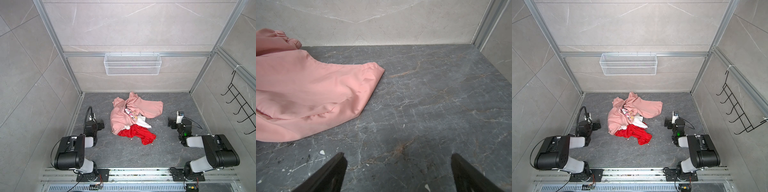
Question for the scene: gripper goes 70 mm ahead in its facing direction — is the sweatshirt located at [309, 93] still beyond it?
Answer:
yes
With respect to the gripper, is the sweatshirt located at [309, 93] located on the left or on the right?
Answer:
left
